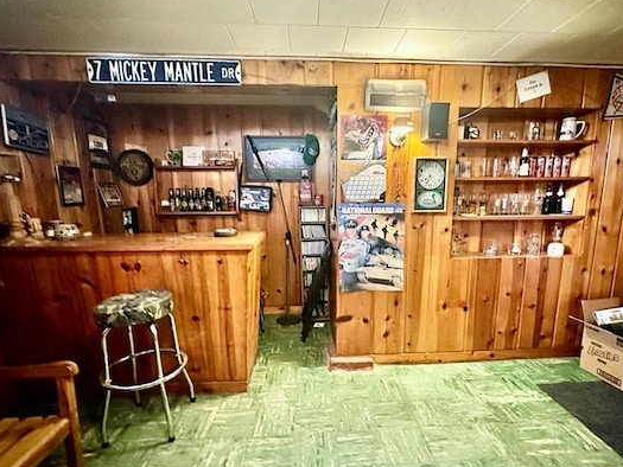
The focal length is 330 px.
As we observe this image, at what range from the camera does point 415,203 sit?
2.37 m

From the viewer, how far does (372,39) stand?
1985 millimetres

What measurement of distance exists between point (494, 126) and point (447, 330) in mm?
1698

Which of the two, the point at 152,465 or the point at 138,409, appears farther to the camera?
the point at 138,409

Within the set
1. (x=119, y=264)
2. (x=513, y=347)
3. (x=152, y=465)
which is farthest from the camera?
(x=513, y=347)

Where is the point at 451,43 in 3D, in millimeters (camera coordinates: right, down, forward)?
(868, -1159, 2011)

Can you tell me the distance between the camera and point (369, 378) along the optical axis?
2.32 metres

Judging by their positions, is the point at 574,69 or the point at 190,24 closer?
the point at 190,24

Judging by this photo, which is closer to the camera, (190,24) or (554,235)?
(190,24)

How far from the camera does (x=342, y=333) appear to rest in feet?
8.15

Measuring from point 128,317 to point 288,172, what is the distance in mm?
2220

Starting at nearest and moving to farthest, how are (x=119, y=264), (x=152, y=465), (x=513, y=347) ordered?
1. (x=152, y=465)
2. (x=119, y=264)
3. (x=513, y=347)

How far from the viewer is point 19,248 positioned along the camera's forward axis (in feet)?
6.51

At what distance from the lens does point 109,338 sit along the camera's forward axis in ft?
7.03

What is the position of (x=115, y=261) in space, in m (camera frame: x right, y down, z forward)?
(-1.17, 0.18, 2.04)

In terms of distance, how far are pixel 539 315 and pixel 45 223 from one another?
3.82m

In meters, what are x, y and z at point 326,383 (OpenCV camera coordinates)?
(0.12, 1.09, 2.28)

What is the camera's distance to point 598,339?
219 centimetres

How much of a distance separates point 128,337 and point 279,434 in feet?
3.66

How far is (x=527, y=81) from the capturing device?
2.27 meters

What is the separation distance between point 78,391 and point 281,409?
1352 millimetres

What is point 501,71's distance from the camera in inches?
90.1

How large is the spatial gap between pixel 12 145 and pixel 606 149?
4145 millimetres
